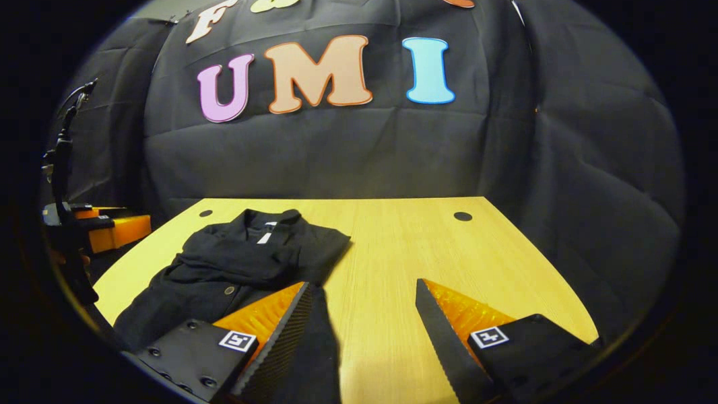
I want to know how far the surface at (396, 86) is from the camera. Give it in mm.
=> Roughly 646 millimeters from the viewpoint.
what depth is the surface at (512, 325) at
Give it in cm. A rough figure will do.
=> The surface at (512, 325) sits about 6 centimeters away.
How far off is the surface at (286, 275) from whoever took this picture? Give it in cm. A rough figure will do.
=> Somewhere near 37 centimeters.
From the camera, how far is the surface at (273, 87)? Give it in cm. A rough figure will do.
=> Roughly 65 centimeters from the viewpoint.
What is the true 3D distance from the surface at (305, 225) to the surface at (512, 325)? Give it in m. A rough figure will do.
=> Best guess: 0.53 meters.
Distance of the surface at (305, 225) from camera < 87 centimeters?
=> Yes
